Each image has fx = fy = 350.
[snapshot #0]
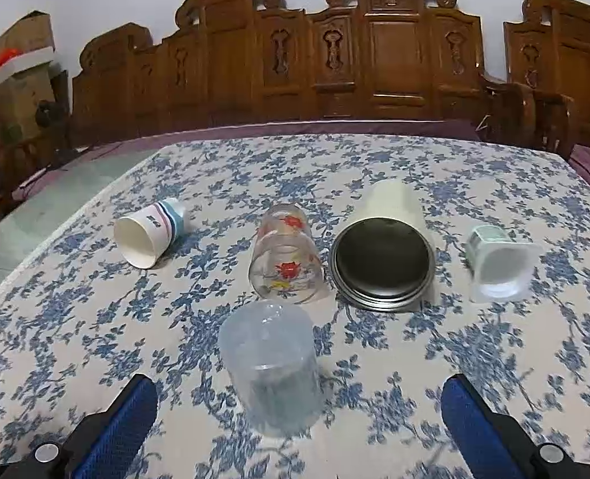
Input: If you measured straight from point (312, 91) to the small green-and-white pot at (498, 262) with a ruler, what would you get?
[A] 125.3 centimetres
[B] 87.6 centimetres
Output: A
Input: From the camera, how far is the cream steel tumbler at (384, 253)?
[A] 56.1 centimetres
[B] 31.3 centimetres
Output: B
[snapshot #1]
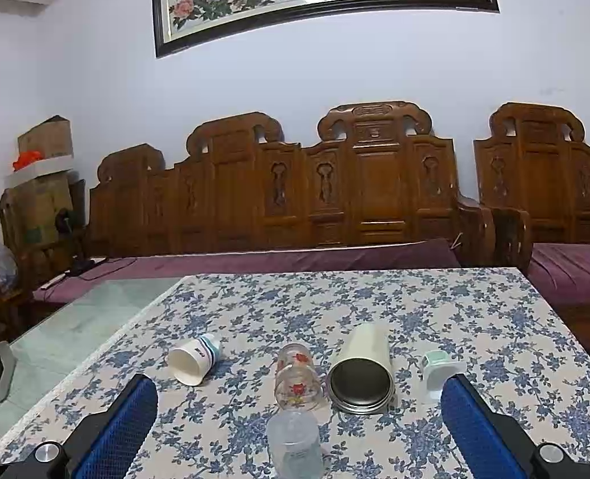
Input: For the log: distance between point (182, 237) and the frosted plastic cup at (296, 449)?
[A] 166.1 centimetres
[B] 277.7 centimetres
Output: A
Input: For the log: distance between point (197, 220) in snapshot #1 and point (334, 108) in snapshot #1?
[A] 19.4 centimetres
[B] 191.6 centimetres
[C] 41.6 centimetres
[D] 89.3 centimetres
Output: D
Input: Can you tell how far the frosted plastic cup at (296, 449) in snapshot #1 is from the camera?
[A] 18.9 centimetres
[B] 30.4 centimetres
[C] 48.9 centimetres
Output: B
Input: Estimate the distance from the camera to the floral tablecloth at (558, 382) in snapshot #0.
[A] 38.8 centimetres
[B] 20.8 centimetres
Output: B
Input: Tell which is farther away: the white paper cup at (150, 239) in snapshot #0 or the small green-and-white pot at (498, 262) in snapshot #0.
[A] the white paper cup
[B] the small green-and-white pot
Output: A
